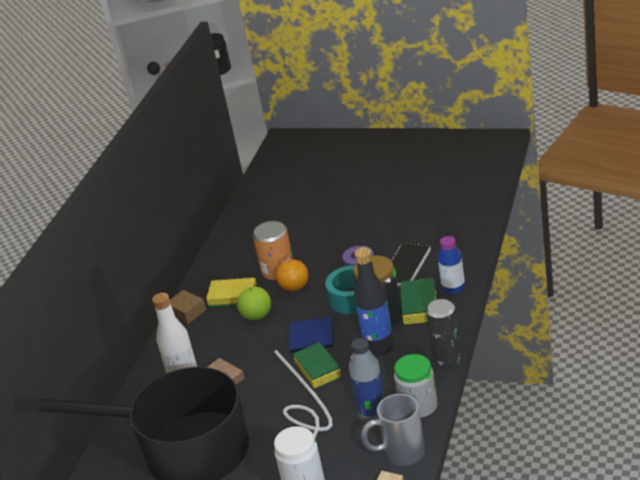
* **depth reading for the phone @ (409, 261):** 9 feet
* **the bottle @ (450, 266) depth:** 8 feet
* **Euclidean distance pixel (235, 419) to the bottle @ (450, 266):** 2 feet
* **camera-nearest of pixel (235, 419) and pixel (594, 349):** pixel (235, 419)
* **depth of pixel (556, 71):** 16 feet
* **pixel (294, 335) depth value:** 8 feet
